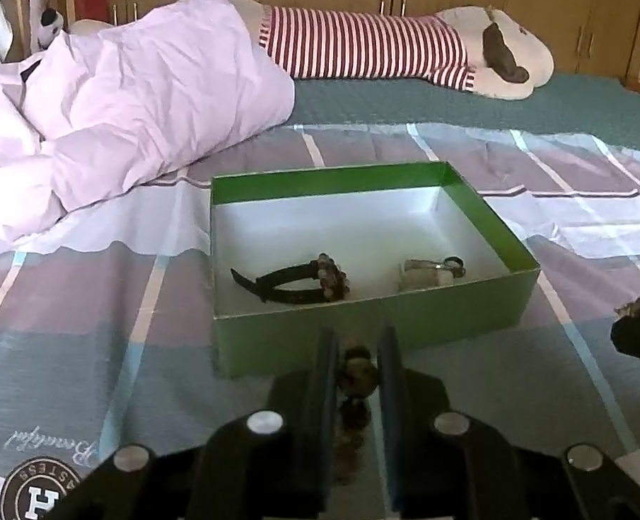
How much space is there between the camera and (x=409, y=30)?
953mm

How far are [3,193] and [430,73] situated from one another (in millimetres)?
934

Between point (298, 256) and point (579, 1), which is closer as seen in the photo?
point (298, 256)

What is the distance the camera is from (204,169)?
1.957ft

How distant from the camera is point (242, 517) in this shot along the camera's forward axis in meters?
0.05

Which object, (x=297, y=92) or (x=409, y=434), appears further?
(x=297, y=92)

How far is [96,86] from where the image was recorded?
0.51 metres

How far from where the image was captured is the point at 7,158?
425 mm

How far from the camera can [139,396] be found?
31.6 cm

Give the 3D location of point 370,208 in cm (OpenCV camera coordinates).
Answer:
(5.8, -6.0, 50.0)

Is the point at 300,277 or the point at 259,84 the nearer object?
the point at 300,277

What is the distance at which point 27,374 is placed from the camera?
0.32 meters

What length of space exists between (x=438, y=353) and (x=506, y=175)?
1.236ft

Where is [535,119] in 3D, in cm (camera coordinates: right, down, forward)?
(47.4, -30.8, 84.0)

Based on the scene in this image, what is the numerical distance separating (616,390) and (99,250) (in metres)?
0.55

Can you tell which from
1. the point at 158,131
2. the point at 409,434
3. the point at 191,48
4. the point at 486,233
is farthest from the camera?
the point at 191,48

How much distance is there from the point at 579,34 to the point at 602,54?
0.509 ft

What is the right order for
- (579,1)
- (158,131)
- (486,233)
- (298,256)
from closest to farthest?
1. (486,233)
2. (298,256)
3. (158,131)
4. (579,1)

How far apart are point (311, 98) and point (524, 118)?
1.526 ft

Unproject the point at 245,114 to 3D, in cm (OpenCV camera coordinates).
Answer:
(-11.6, -22.0, 63.0)

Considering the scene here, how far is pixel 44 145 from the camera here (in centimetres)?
45.9

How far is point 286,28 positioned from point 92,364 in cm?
85.1

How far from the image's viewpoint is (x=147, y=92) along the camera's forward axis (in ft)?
1.74
